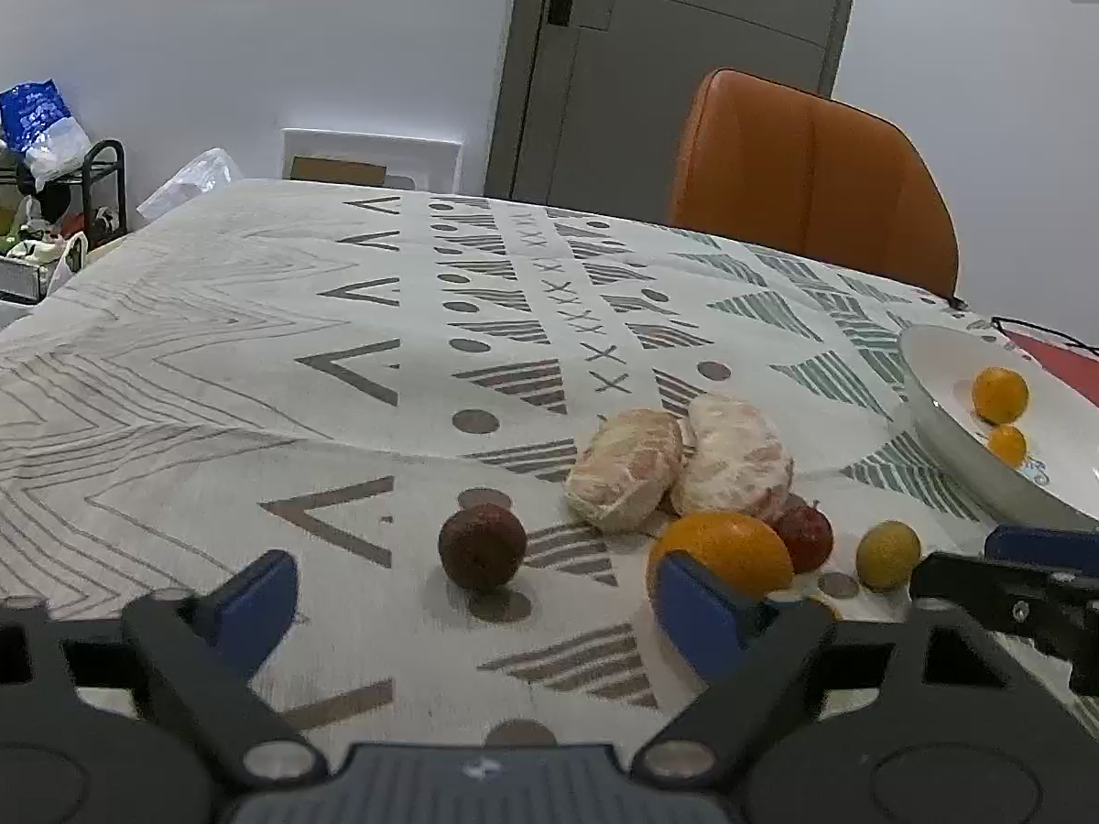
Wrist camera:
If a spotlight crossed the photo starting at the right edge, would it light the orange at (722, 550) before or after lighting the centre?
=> before
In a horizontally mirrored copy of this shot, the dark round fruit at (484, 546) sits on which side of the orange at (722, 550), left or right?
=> right
